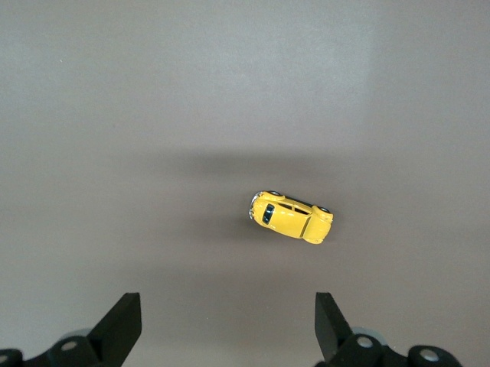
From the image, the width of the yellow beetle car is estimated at 4.8 cm.
